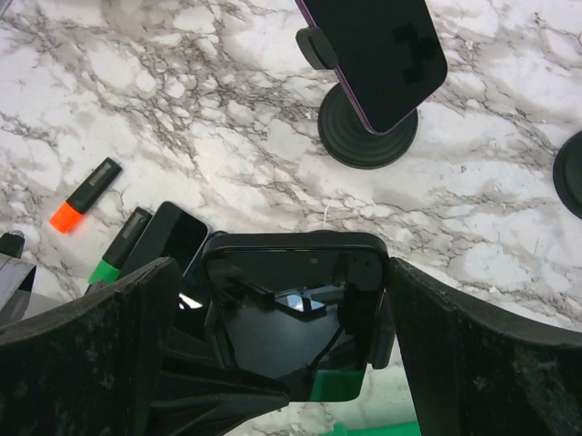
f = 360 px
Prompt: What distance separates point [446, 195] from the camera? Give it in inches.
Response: 15.4 inches

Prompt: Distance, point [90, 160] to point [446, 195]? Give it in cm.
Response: 43.2 centimeters

